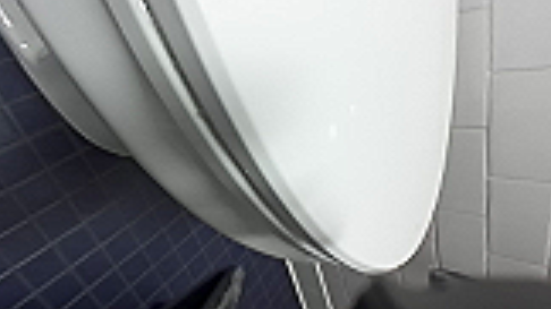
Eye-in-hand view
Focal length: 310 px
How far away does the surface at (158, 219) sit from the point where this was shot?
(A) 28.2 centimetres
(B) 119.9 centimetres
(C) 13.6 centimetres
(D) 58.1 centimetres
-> D
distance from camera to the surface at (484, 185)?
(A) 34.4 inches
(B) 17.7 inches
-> B
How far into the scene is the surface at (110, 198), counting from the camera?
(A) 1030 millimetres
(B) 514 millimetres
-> B
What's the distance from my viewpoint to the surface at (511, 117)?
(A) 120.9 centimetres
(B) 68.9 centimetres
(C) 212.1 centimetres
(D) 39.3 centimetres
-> D
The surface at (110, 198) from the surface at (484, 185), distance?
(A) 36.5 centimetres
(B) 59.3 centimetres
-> B
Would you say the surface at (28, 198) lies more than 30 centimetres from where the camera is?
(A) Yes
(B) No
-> A
